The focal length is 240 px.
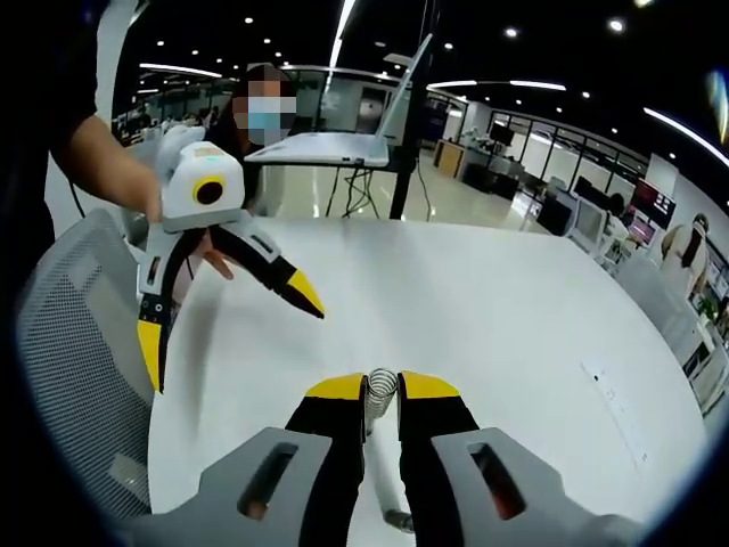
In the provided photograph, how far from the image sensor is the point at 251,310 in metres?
0.272

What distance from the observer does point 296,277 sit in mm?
212

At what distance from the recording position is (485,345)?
0.285m

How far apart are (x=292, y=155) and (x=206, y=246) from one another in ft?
0.835

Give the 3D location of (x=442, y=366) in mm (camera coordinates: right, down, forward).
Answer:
(77, 110, 252)

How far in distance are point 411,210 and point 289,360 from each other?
105.67 inches

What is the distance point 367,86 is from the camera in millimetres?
4071

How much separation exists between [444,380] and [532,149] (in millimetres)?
6236

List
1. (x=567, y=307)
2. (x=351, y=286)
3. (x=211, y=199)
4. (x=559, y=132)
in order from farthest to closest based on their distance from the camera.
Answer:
(x=559, y=132) > (x=567, y=307) > (x=351, y=286) > (x=211, y=199)

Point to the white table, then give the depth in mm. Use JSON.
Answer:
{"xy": [489, 308], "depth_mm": 350}

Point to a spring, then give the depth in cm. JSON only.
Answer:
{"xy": [381, 380], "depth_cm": 12.0}

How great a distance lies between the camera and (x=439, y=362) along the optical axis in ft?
0.841

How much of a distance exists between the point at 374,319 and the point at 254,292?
0.542 feet

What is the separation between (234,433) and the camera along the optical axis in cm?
14.9

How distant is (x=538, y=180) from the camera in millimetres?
4123

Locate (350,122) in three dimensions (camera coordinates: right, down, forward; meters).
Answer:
(-0.516, -3.135, 4.437)

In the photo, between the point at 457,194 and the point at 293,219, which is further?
the point at 457,194

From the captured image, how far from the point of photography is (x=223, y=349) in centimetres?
21.7

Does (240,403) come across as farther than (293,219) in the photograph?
No
